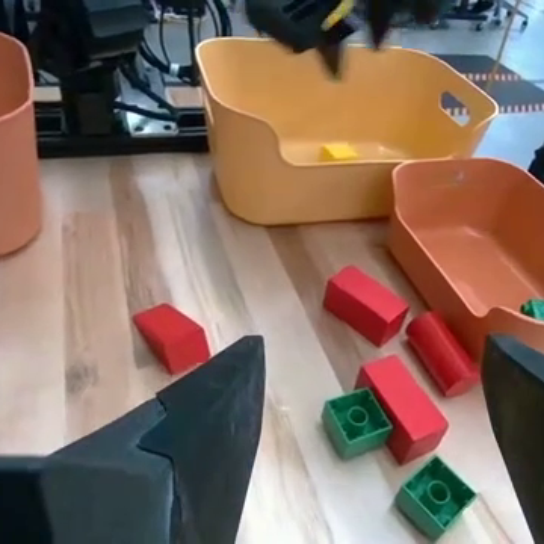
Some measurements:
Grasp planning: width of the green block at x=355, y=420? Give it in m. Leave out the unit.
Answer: 0.037
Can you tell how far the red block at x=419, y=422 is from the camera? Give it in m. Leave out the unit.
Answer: 0.299
